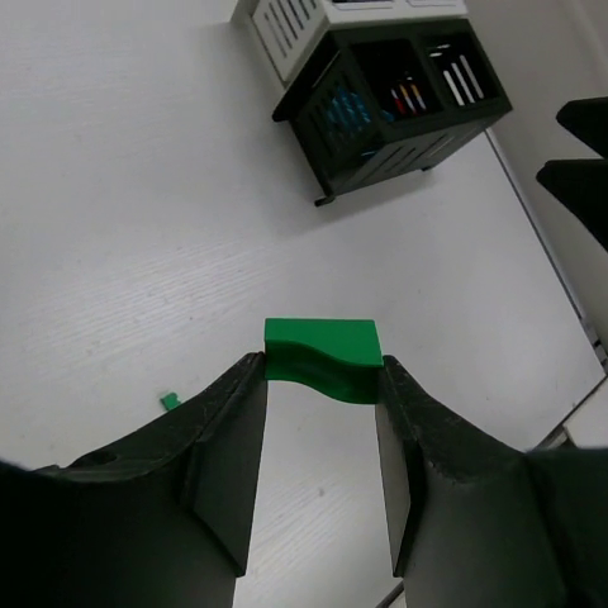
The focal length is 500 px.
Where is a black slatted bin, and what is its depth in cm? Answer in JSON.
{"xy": [350, 110], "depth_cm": 43.8}
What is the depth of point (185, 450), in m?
0.078
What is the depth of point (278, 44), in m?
0.488
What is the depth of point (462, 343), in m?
0.573
